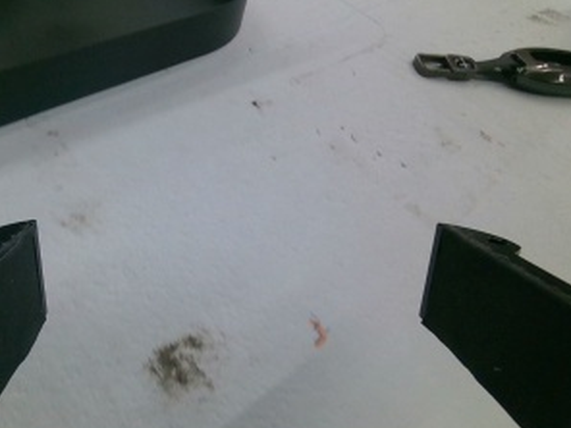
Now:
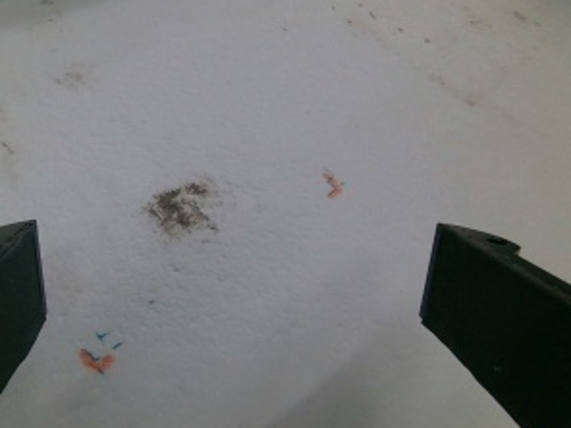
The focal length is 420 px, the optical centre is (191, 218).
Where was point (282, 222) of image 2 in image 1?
[272, 374]
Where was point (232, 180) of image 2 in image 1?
[226, 329]
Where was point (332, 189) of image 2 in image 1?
[318, 335]
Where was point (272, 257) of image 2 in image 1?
[263, 413]
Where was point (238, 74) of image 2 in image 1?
[230, 209]
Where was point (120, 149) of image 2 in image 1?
[122, 298]
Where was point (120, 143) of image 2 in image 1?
[122, 292]
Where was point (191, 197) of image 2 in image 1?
[188, 350]
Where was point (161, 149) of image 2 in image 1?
[160, 297]
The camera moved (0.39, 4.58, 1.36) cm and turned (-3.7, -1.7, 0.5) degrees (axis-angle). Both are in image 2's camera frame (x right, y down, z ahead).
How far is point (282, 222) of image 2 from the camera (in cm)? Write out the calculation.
Match in image 1: (272, 374)
Lens distortion: small
Without the rotation = (272, 374) rotated by (3.7, 1.7, -0.5) degrees = (284, 344)
Shift in y = 344 - 222 = 122 px
Pixels from centre = 344 - 218 = 126 px
Depth = (focal length * move down - pixels from centre * move ahead) / shift = (420 * 4.58 - 126 * 1.36) / 122 = (1923.6 - 171.36) / 122 = 1752.24 / 122 = 14.4 cm
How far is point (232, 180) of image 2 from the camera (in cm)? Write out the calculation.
Match in image 1: (226, 329)
Lens distortion: small
Without the rotation = (226, 329) rotated by (3.7, 1.7, -0.5) degrees = (239, 300)
Shift in y = 300 - 180 = 120 px
Pixels from centre = 300 - 218 = 82 px
Depth = (focal length * move down - pixels from centre * move ahead) / shift = (420 * 4.58 - 82 * 1.36) / 120 = (1923.6 - 111.52) / 120 = 1812.08 / 120 = 15.1 cm
